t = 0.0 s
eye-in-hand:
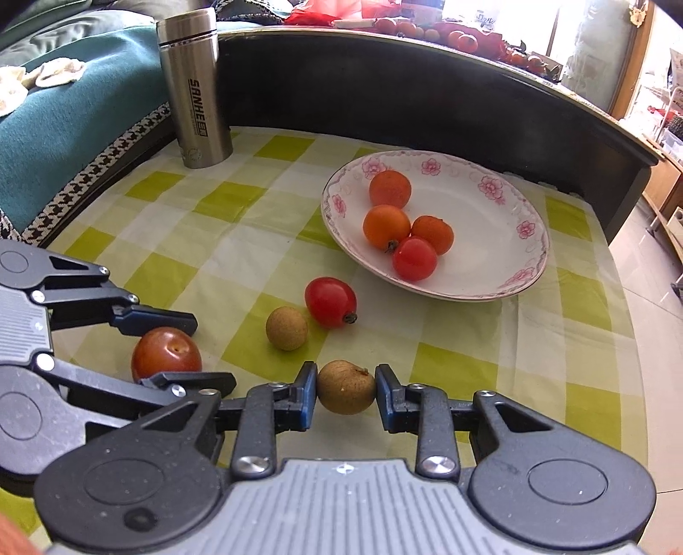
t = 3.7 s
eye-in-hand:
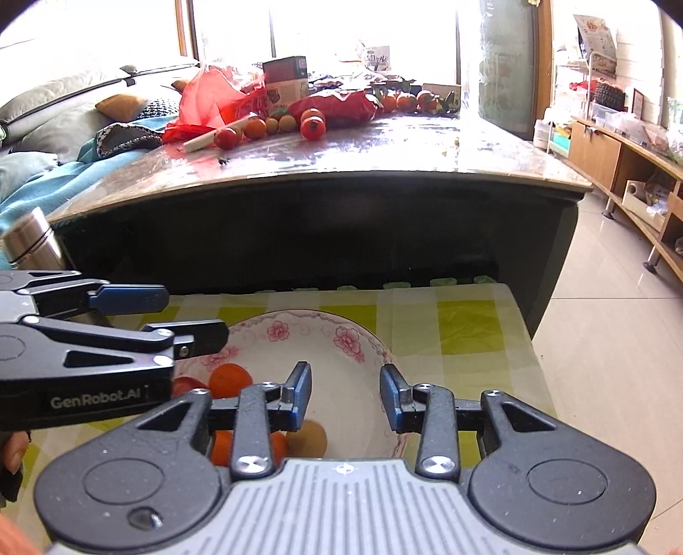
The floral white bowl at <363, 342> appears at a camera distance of 0.230 m.
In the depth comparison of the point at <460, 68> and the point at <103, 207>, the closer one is the point at <103, 207>.
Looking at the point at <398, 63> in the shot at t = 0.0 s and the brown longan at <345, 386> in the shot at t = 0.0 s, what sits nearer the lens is the brown longan at <345, 386> in the shot at t = 0.0 s.
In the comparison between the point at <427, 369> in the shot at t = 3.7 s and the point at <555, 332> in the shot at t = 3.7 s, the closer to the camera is the point at <427, 369> in the shot at t = 3.7 s.
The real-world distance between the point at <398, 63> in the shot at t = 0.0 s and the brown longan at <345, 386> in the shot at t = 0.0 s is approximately 0.312 m.
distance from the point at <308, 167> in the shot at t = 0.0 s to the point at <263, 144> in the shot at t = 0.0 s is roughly 0.087 m
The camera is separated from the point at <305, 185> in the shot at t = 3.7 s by 0.238 m.
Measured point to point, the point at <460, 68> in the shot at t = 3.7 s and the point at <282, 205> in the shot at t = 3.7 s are 2.458 m apart.
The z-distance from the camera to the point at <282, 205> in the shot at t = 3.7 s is 0.257 m.
